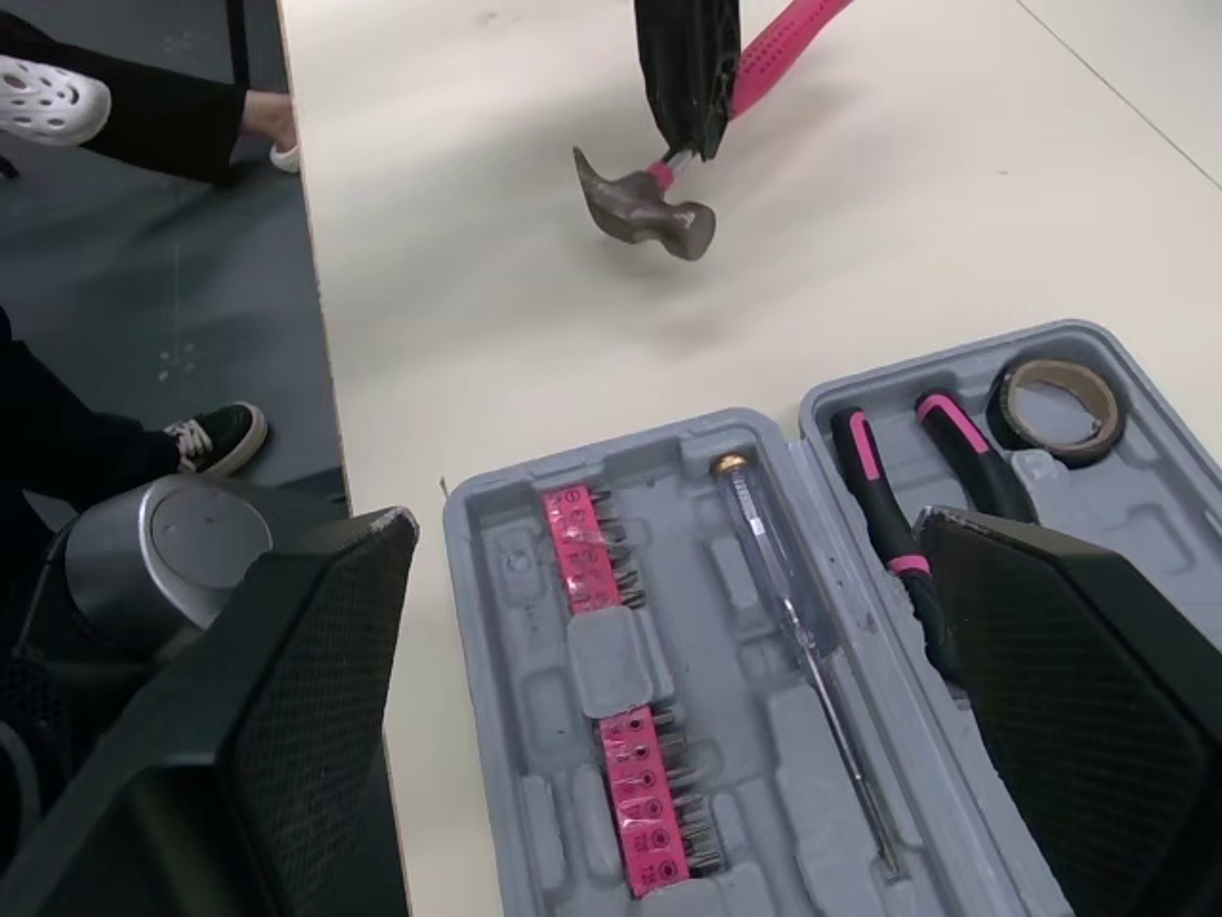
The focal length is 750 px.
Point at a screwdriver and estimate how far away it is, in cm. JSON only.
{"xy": [732, 469], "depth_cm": 25.7}
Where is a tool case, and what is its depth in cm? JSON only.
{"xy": [697, 650], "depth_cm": 23.2}
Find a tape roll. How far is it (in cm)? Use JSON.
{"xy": [1079, 381], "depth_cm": 26.4}
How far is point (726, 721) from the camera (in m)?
0.221
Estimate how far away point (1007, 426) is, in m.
0.257
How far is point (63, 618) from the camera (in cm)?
31.4
